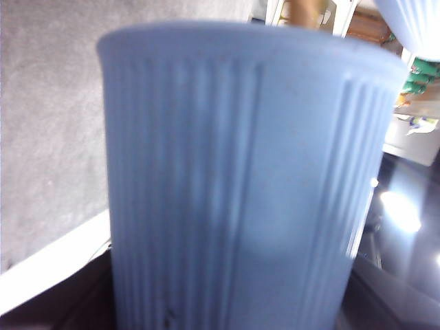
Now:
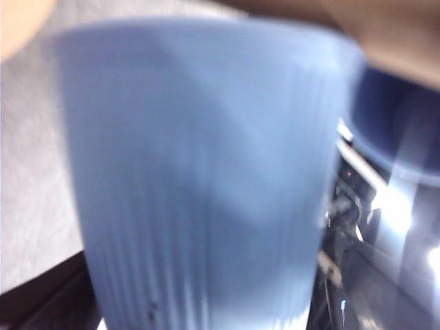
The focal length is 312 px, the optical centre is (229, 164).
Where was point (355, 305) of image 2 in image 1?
on the gripper
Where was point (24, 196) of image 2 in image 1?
[48, 102]
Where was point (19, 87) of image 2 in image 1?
out of view
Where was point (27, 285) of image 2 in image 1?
on the gripper
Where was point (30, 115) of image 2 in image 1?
[57, 14]
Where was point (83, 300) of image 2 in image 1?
on the gripper
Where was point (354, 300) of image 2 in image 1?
on the gripper
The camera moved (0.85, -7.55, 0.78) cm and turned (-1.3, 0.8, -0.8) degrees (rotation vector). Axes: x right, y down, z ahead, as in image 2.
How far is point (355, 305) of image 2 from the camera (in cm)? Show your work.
Same point in image 1: it moves with the camera, so can't triangulate
Estimated depth ≈ 10.4 cm
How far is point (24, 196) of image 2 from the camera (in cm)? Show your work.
Same point in image 1: (48, 102)
Lens distortion: small
Without the rotation = (48, 102) rotated by (1.3, -0.8, 0.8) degrees = (42, 91)
Disparity in y = 91 − 196 = -105 px
Pixels from centre = 91 − 164 = -73 px
Depth = (focal length × move down − pixels from centre × move ahead) ÷ disparity = (312 × (-7.55) − (-73) × 0.78) ÷ (-105) = (-2355.6 − (-56.94)) ÷ (-105) = -2298.66 ÷ (-105) = 21.9 cm
